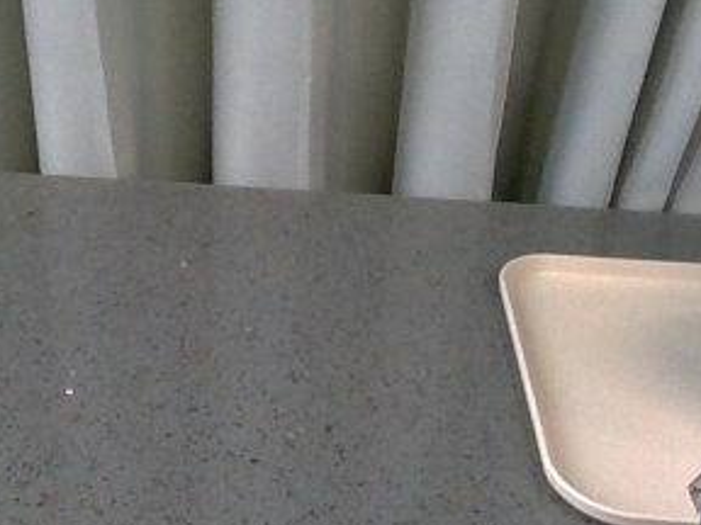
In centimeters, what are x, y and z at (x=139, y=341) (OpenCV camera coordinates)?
(-11.6, 4.3, 52.3)

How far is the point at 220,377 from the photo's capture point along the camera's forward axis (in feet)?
1.646

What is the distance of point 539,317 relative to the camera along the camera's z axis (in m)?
0.578

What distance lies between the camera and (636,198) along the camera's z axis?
27.97 inches

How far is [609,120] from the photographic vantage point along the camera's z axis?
26.48 inches

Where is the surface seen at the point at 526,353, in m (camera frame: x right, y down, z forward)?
(0.094, 0.050, 0.544)

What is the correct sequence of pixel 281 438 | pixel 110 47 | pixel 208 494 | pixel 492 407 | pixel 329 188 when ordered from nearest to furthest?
pixel 208 494, pixel 281 438, pixel 492 407, pixel 110 47, pixel 329 188

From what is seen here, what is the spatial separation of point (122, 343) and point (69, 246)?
11.6 cm

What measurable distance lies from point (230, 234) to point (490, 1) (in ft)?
0.720

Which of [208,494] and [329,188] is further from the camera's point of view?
[329,188]

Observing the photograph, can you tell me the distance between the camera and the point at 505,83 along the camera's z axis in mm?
669

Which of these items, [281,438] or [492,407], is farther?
[492,407]

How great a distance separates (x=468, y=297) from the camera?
0.593m

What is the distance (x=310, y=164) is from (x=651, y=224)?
23.6 centimetres

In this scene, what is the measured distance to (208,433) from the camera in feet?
1.523

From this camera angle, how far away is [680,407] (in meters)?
0.517

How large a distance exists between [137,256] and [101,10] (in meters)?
0.161

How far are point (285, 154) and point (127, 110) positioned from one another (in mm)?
116

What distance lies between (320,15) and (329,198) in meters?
0.131

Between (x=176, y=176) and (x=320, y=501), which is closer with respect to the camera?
(x=320, y=501)

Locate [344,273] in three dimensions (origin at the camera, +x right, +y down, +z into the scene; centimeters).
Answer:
(-0.5, 0.7, 60.8)

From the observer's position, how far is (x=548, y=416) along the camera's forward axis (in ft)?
1.635

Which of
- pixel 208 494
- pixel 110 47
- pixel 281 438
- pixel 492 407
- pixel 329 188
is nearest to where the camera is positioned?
pixel 208 494
